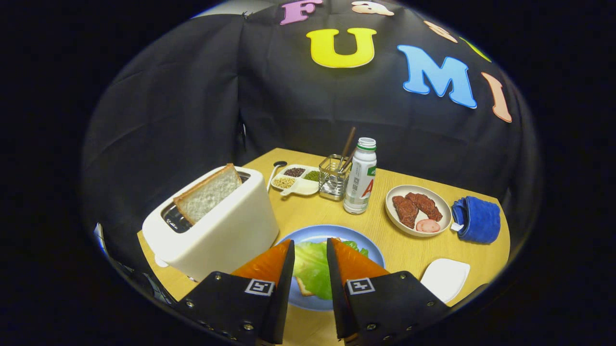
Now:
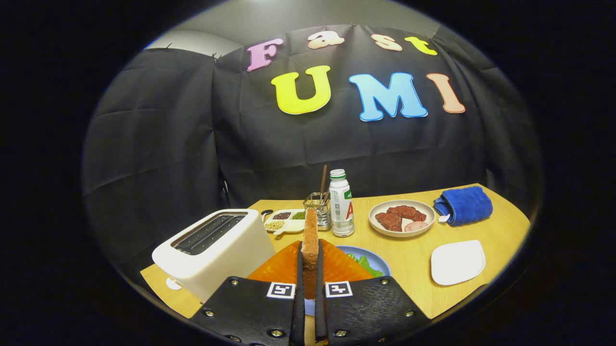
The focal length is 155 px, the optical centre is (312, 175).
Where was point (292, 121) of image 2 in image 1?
[325, 74]
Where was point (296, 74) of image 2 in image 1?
[336, 31]
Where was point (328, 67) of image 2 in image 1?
[374, 31]
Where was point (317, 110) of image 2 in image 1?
[355, 68]
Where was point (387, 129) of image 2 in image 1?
[429, 106]
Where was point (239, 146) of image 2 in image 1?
[264, 95]
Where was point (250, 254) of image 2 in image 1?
[241, 229]
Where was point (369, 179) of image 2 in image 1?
[397, 151]
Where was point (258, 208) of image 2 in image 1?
[271, 159]
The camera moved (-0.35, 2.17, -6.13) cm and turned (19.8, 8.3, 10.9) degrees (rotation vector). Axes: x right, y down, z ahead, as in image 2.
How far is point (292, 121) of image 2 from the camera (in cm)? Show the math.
Same point in image 1: (325, 74)
Lens distortion: too large to triangulate
Depth: about 67.5 cm
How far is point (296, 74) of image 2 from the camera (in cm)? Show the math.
Same point in image 1: (336, 31)
Lens distortion: too large to triangulate
Depth: about 62.9 cm
